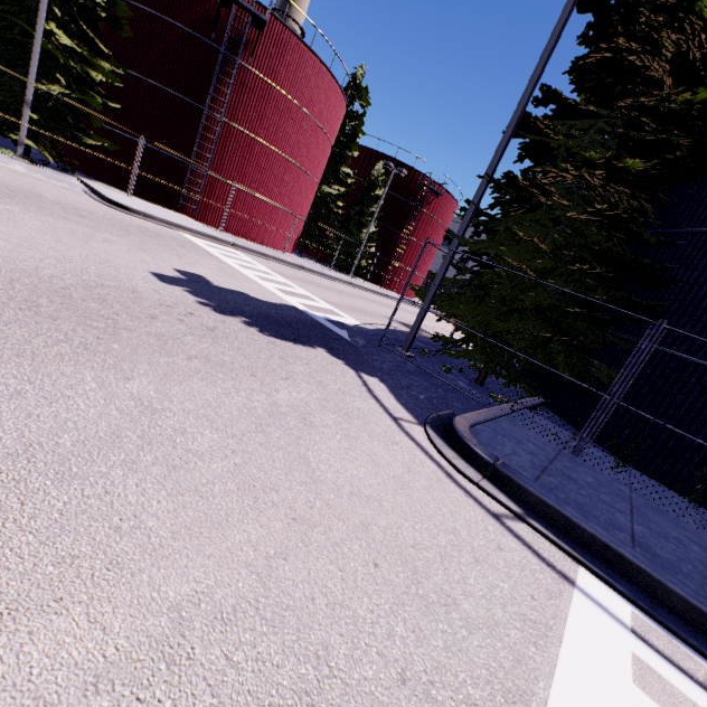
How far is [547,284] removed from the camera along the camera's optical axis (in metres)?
7.64

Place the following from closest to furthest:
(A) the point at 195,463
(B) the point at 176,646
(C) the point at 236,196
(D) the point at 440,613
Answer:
(B) the point at 176,646, (D) the point at 440,613, (A) the point at 195,463, (C) the point at 236,196

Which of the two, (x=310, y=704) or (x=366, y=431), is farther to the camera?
(x=366, y=431)

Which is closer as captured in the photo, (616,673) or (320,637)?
(320,637)

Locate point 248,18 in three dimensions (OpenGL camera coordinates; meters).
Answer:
(-5.68, 18.19, -19.55)

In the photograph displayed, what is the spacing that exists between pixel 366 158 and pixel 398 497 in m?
39.0

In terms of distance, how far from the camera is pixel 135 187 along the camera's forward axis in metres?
21.2

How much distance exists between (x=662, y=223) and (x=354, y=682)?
13.4 meters

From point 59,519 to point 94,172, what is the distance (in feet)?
84.8

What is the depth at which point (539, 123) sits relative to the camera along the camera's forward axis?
9257 millimetres

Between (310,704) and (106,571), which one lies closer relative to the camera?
(310,704)

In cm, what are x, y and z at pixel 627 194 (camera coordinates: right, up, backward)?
(609, 354, -796)

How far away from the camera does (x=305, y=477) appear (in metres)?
3.51

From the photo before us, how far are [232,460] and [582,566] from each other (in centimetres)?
405

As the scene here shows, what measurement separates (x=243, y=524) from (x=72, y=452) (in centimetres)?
137

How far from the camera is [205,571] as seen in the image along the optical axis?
224 centimetres

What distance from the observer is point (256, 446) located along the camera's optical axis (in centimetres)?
364

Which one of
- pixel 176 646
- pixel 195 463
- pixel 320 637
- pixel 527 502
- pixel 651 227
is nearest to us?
pixel 176 646

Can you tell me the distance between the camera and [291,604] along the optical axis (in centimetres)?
226

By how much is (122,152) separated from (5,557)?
2534 cm

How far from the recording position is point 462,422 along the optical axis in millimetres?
6188

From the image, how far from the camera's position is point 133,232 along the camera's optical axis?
37.8 ft

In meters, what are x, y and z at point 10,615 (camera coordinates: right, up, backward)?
(-1.60, -1.22, -1.67)
